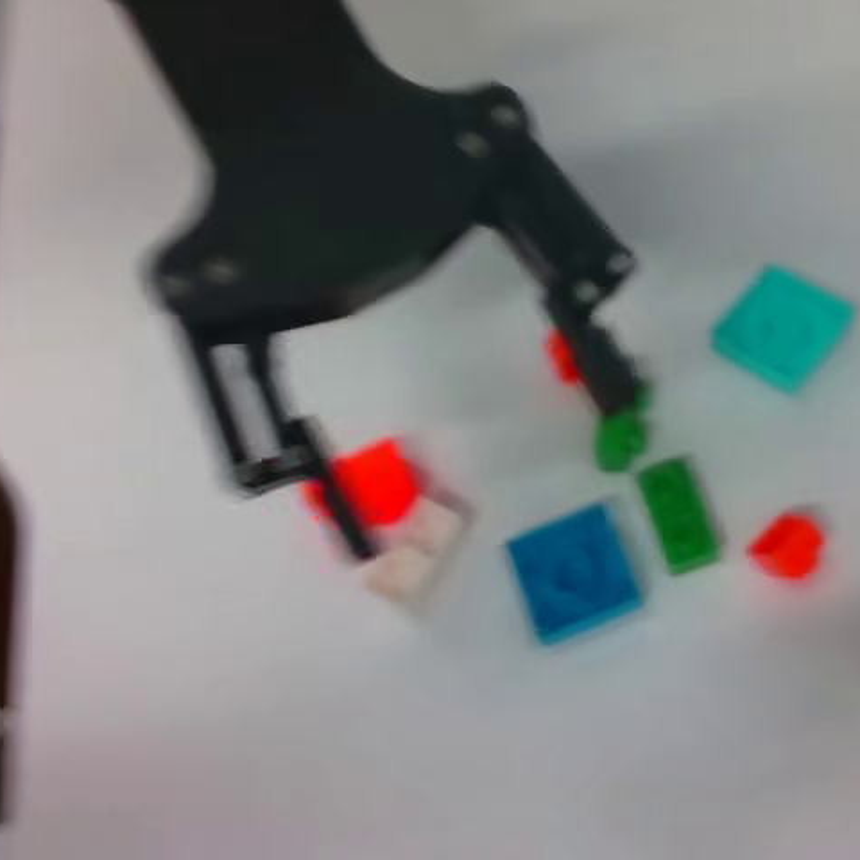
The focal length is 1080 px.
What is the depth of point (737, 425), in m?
0.329
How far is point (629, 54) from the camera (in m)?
0.401
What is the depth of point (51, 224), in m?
0.414
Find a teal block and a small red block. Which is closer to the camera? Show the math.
Teal block: pixel (785, 326), depth ≈ 33.4 cm
Small red block: pixel (789, 547), depth ≈ 29.6 cm
Depths: 29.6 < 33.4
Answer: small red block
